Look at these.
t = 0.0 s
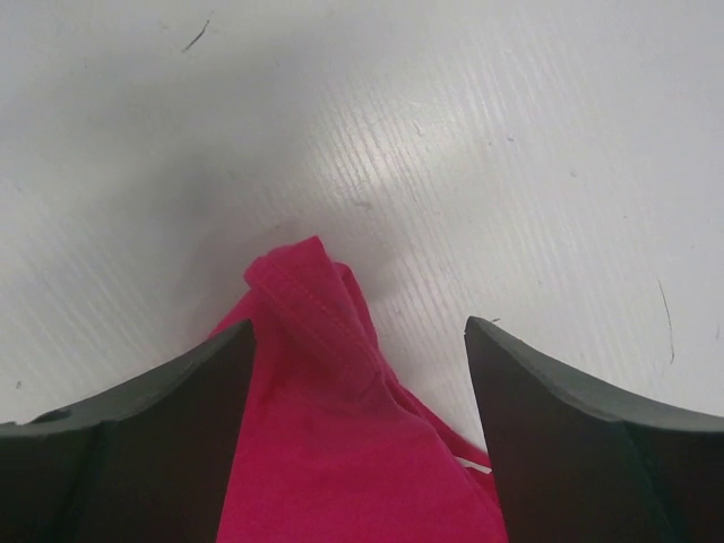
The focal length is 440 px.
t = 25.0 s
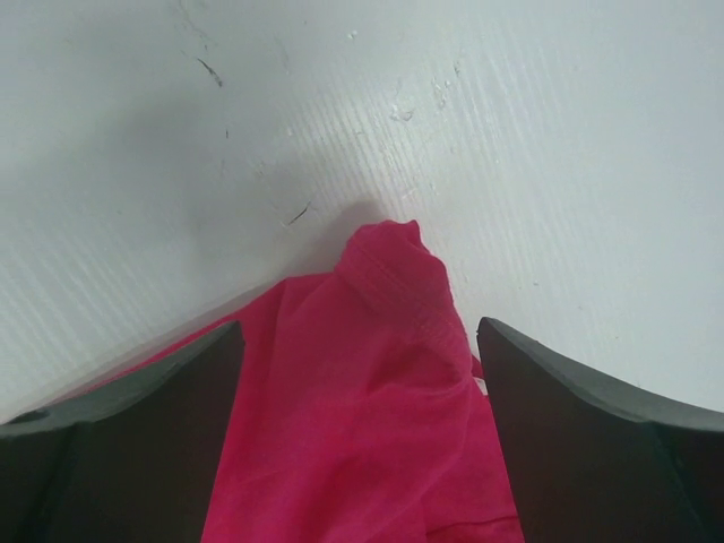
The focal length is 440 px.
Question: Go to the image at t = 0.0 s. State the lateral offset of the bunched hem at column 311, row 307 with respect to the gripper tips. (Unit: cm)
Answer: It's 1.7 cm left.

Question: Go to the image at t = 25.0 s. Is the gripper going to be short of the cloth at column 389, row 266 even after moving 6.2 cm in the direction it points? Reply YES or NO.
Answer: NO

